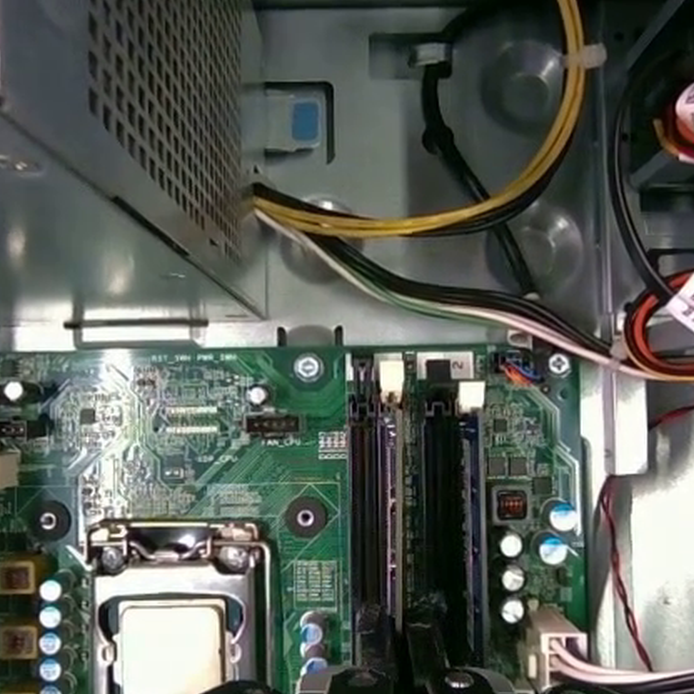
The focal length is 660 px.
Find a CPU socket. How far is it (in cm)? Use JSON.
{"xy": [182, 591], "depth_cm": 18.5}
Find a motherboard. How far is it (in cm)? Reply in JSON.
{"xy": [75, 541], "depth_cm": 19.1}
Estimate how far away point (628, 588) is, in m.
0.20
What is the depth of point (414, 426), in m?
0.18
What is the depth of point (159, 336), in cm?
19.8
